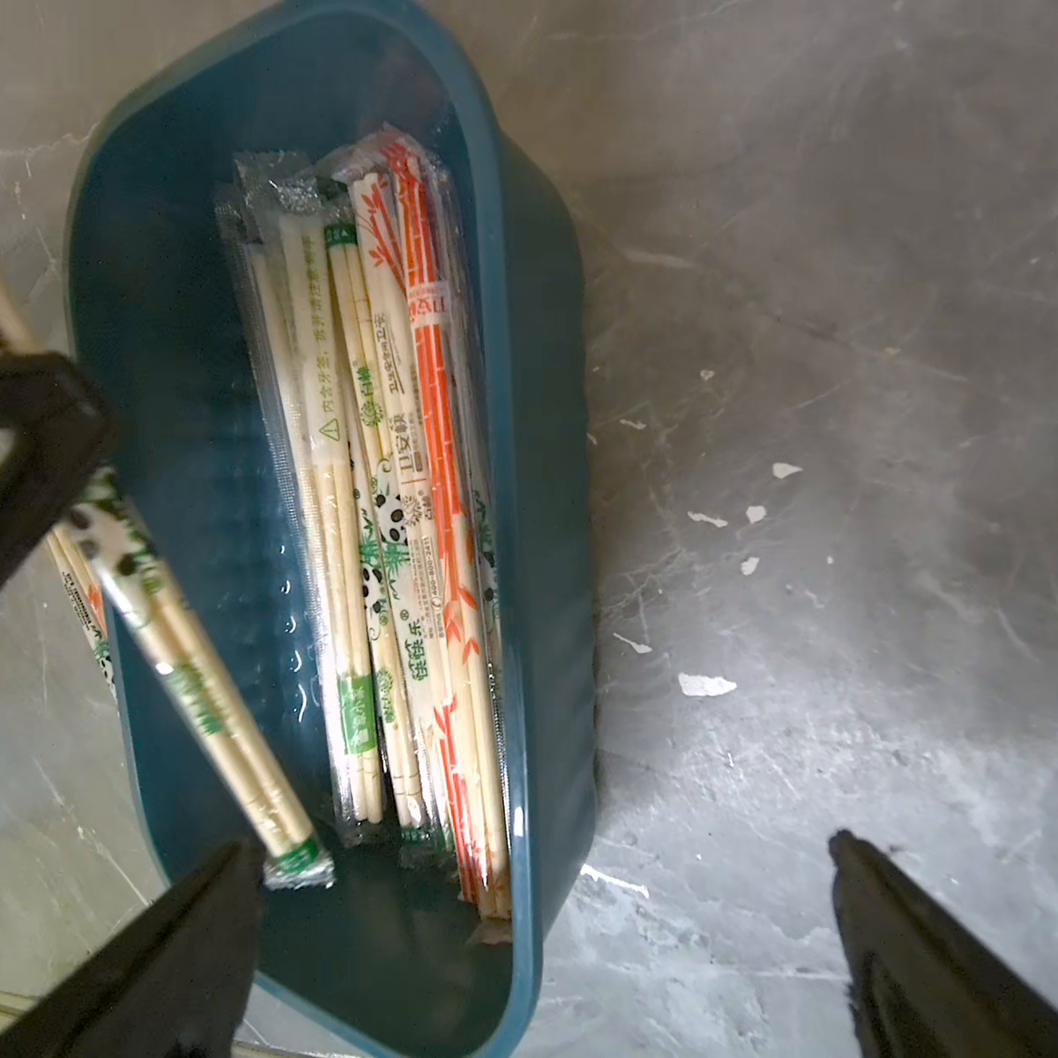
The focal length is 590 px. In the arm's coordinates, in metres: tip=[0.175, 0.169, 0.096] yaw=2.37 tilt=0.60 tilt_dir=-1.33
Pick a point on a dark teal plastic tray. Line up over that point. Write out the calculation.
Dark teal plastic tray: at (329, 68)
Where the gripper would land: (683, 672)
Gap right in the picture ≈ -0.079 m
Gap up in the picture ≈ 0.144 m
Picture right, in the arm's axes = (cos(yaw), sin(yaw)) = (cos(2.37), sin(2.37)) = (-0.717, 0.697)
Picture up, in the arm's axes = (-sin(yaw), cos(yaw)) = (-0.697, -0.717)
Move = gap right * picture right + gap up * picture up = -0.079 * (-0.717, 0.697) + 0.144 * (-0.697, -0.717) = (-0.044, -0.158) m
New position = tip + move = (0.175, 0.169) + (-0.044, -0.158) = (0.131, 0.011) m
Length of the move = sqrt((-0.044)^2 + (-0.158)^2) = 0.164 m
Lined up to begin with (within 0.02 m)? 0.164 >= 0.02, so no
